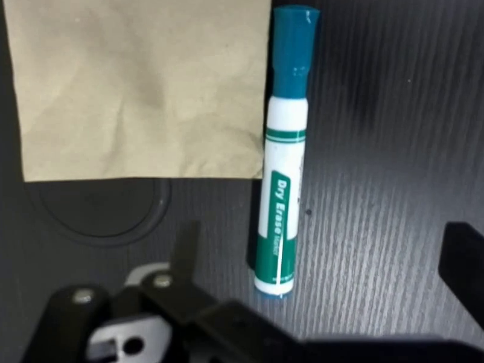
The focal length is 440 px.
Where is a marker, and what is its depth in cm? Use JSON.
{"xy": [283, 150], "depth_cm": 18.9}
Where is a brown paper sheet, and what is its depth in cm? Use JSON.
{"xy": [143, 78], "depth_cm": 19.3}
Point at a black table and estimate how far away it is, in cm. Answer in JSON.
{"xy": [391, 199], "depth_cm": 22.0}
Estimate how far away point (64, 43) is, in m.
0.187
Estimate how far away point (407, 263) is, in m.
0.234
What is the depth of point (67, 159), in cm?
20.3
